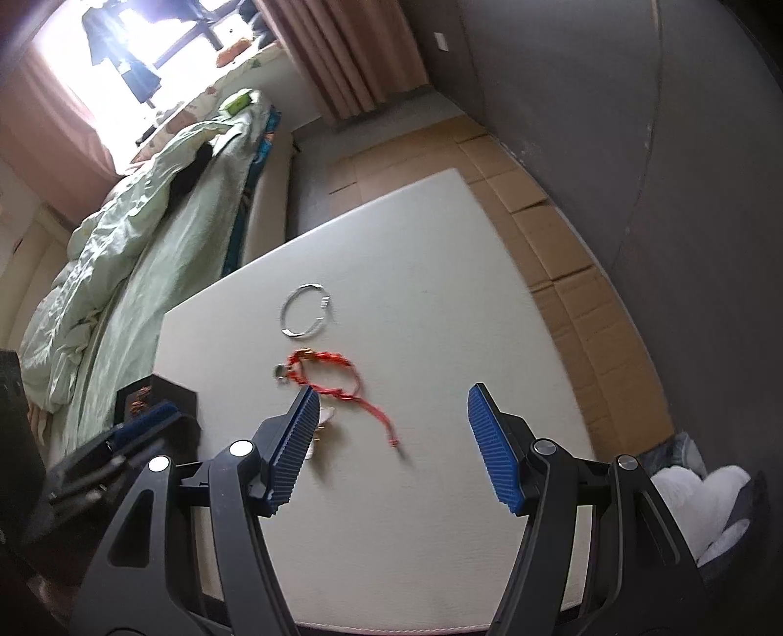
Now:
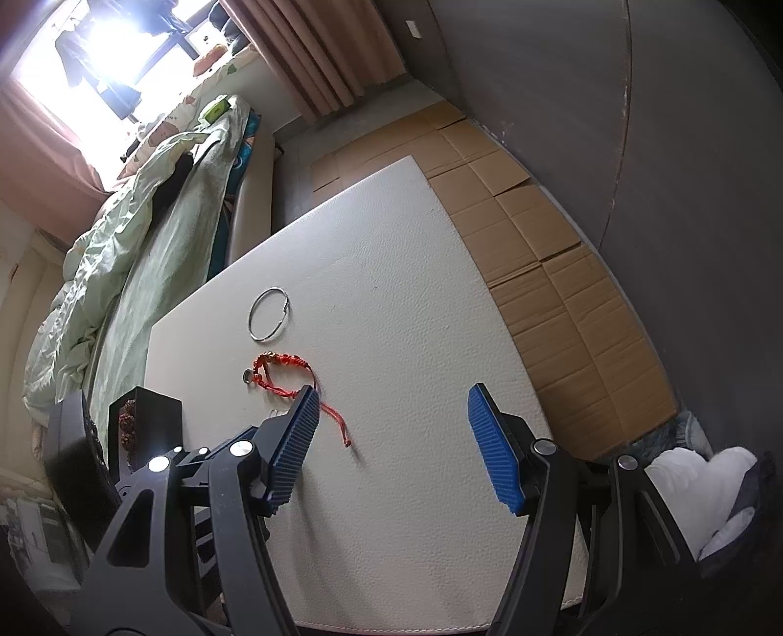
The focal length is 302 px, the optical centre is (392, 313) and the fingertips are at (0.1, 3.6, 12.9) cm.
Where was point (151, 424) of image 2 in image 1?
[164, 415]
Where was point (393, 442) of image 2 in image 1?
[443, 442]
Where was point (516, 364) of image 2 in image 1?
[559, 371]
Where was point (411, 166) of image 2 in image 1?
[455, 177]
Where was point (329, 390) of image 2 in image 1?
[373, 389]
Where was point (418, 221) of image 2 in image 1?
[465, 230]
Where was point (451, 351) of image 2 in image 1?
[501, 356]
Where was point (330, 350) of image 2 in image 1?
[375, 349]
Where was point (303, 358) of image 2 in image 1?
[345, 356]
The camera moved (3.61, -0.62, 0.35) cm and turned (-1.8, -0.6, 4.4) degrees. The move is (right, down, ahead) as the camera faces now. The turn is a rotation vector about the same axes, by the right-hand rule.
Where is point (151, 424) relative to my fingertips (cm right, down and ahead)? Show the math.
In image 1: (164, 415)
Lens distortion: too large to triangulate
Depth ≈ 21.1 cm
Right of the camera ≈ -23.8 cm
Down from the camera ≈ 11.0 cm
From the fingertips = (right, down, depth) − fingertips = (-23.8, 11.0, 21.1) − (0.1, 3.6, 12.9) = (-23.9, 7.4, 8.2) cm
Would closing now pinch that exact spot? no
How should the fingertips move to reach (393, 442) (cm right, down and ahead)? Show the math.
In image 1: (443, 442)
Lens distortion: small
Corrected for the turn = (443, 442) rotated by (1.8, 0.6, -4.4) degrees = (455, 427)
Shift in x = 455 − 393 = 62 px
Pixels from centre = 455 − 392 = 63 px
Depth = (focal length × move right − pixels from centre × move ahead) / shift = (302 × 3.61 − 63 × 0.35) / 62 = (1090.22 − 22.05) / 62 = 1068.17 / 62 = 17.2 cm
Right of the camera ≈ 0.0 cm
Down from the camera ≈ 7.8 cm
From the fingertips = (right, down, depth) − fingertips = (0.0, 7.8, 17.2) − (0.1, 3.6, 12.9) = (-0.1, 4.2, 4.3) cm
Would closing now pinch that exact spot? no
